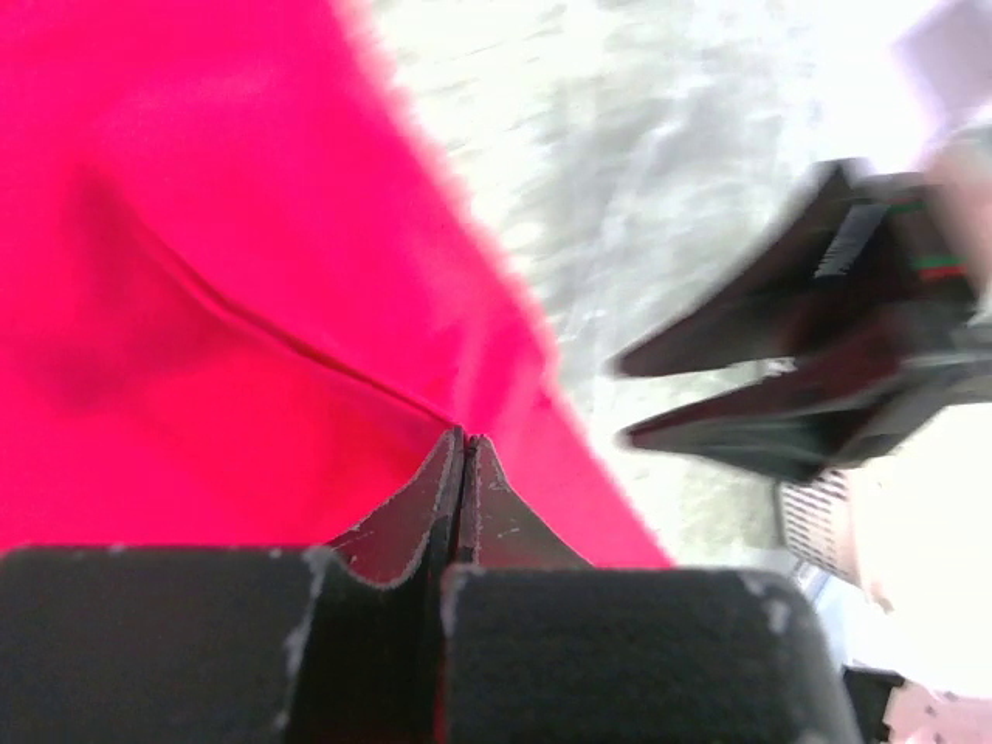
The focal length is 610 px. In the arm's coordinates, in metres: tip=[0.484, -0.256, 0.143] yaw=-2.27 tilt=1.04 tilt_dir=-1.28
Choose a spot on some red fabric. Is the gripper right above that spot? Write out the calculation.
Red fabric: pixel (253, 306)
Spot straight below the gripper: (280, 403)
Gap right in the picture: about -0.010 m
Gap up in the picture: about 0.037 m
Picture right, in the arm's axes = (cos(yaw), sin(yaw)) = (cos(-2.27), sin(-2.27)) = (-0.644, -0.765)
Picture up, in the arm's axes = (-sin(yaw), cos(yaw)) = (0.765, -0.644)
Move = gap right * picture right + gap up * picture up = -0.010 * (-0.644, -0.765) + 0.037 * (0.765, -0.644) = (0.035, -0.016) m
New position = tip + move = (0.484, -0.256) + (0.035, -0.016) = (0.519, -0.272) m
Length of the move = sqrt(0.035^2 + (-0.016)^2) = 0.038 m
Lined up (within 0.02 m)? 0.038 >= 0.02, so no
